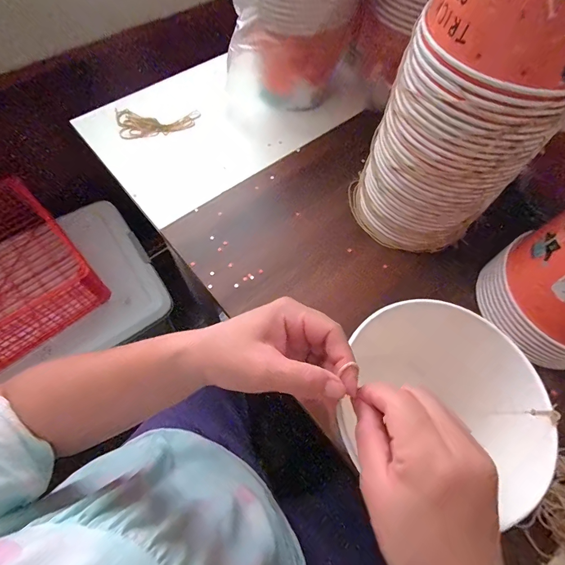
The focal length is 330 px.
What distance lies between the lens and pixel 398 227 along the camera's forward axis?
1.486 feet

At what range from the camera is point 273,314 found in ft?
0.774

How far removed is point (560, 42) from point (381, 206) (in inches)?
9.19

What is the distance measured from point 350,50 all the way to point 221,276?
0.427 m

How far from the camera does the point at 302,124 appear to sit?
0.607 m

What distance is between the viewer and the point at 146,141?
0.572 meters

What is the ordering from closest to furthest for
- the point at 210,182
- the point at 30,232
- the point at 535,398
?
the point at 535,398, the point at 210,182, the point at 30,232

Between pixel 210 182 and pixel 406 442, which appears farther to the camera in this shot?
pixel 210 182

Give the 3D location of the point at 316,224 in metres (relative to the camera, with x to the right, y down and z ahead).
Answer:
(0.049, -0.083, 0.481)

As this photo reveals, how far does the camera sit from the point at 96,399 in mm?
273

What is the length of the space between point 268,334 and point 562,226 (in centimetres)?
31.9

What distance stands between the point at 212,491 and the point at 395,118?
489 millimetres

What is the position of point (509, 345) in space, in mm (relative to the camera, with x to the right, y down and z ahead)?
(181, 50, 266)

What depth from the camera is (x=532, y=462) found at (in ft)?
0.793

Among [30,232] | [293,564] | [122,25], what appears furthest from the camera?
[30,232]

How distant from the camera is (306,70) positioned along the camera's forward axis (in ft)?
1.766

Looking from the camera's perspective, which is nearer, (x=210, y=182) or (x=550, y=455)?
(x=550, y=455)

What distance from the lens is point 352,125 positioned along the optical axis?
572 millimetres

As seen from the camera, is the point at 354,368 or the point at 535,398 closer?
the point at 354,368

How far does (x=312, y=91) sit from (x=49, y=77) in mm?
505

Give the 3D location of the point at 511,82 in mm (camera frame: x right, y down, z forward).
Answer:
(182, -158, 264)

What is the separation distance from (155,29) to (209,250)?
1.892 ft

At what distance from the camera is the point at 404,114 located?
1.157 feet
